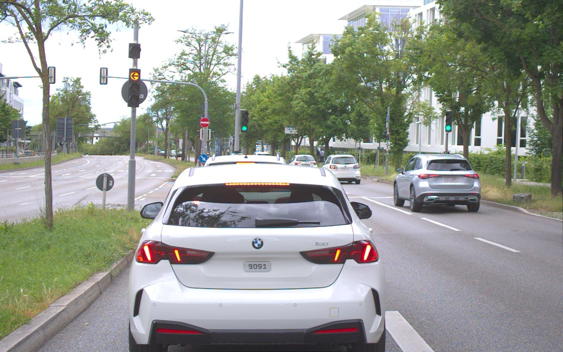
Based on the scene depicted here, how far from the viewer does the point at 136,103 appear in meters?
22.3

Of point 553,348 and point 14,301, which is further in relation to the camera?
point 14,301

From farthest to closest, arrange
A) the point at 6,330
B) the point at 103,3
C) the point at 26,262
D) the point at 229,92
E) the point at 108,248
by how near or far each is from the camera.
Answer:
1. the point at 229,92
2. the point at 103,3
3. the point at 108,248
4. the point at 26,262
5. the point at 6,330

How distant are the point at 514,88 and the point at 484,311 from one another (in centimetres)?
3045

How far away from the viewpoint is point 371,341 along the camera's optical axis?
6.47 meters

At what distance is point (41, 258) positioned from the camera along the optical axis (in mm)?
12527

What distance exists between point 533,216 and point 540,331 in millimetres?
17590

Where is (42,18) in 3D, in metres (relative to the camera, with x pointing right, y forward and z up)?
(-3.30, 13.98, 2.12)

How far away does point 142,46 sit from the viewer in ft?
73.3

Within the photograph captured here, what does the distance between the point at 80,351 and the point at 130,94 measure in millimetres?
15142

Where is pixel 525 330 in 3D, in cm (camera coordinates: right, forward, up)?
(222, 907, -142)

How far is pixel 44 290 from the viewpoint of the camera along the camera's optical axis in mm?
9880

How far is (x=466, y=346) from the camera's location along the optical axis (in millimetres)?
8246

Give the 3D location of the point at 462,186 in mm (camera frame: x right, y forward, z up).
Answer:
(4891, 26881, -382)

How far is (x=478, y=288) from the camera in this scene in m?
12.1

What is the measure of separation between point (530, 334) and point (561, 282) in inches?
153

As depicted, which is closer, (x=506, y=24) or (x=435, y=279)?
(x=435, y=279)

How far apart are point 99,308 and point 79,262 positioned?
181cm

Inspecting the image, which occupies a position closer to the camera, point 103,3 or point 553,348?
point 553,348

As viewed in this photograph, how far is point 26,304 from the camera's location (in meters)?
9.06

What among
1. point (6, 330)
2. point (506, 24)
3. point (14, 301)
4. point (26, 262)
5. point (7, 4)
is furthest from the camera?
point (506, 24)

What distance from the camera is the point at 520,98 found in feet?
134

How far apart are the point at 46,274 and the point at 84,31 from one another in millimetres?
5440
